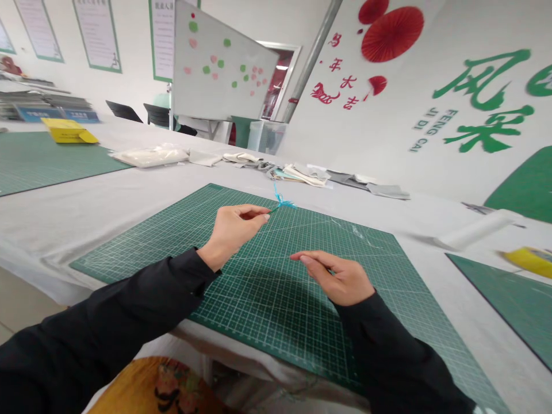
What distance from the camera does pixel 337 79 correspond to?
217.9 cm

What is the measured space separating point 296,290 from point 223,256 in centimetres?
17.0

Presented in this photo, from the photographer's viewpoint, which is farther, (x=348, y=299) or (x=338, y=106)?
(x=338, y=106)

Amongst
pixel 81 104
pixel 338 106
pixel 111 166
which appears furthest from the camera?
pixel 338 106

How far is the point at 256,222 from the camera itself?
252 mm

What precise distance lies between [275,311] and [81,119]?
5.475 ft

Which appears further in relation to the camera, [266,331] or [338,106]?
[338,106]

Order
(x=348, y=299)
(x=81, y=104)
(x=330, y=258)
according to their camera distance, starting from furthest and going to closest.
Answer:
1. (x=81, y=104)
2. (x=330, y=258)
3. (x=348, y=299)

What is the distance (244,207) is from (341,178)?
904 mm

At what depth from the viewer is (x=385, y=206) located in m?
0.857

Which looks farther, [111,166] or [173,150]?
[173,150]

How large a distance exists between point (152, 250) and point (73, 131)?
2.881ft

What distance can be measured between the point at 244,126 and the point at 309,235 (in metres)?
2.163

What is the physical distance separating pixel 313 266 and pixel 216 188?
44.3cm

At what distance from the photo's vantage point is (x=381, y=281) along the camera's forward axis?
0.404 meters

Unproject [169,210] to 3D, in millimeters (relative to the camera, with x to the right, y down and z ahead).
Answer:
(-266, 11, 401)

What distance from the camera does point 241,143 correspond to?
6.882 feet

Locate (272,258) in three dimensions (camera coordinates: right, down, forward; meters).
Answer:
(-0.011, 0.134, 0.361)

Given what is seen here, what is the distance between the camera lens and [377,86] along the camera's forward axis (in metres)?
2.169

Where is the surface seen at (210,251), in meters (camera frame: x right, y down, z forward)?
(-0.085, 0.076, 0.216)

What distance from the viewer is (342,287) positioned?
23.8cm

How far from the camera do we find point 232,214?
0.252 m

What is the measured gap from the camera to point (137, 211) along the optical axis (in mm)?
360
